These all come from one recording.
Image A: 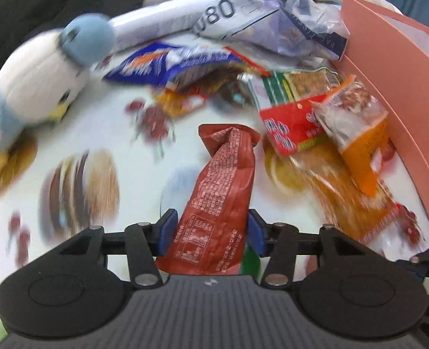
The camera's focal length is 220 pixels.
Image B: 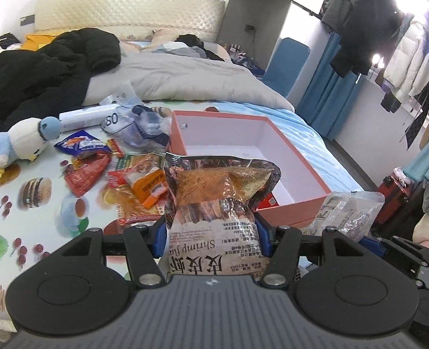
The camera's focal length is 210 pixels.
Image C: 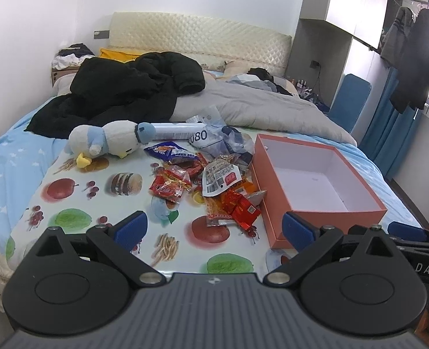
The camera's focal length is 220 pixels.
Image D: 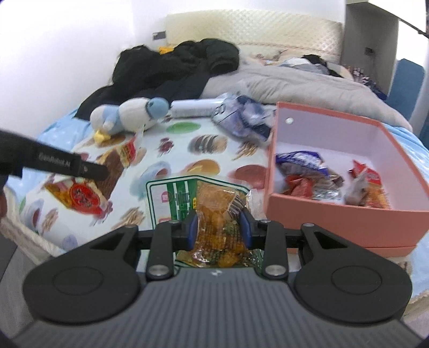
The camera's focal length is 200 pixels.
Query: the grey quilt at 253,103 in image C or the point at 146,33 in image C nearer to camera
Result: The grey quilt at 253,103 in image C.
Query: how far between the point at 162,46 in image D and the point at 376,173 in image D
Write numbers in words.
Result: Eighty-nine inches.
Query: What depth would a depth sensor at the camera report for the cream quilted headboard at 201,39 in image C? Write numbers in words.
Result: Sixty-nine inches.
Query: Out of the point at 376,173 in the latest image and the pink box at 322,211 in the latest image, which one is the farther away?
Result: The point at 376,173 in the latest image.
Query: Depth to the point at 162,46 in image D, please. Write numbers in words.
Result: Seventy-four inches.
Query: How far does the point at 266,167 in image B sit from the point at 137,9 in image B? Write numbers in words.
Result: Seventy-eight inches.
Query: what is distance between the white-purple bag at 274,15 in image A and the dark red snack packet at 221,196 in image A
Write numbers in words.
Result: Nine inches.
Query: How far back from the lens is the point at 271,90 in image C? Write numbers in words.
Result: Fifty-six inches.
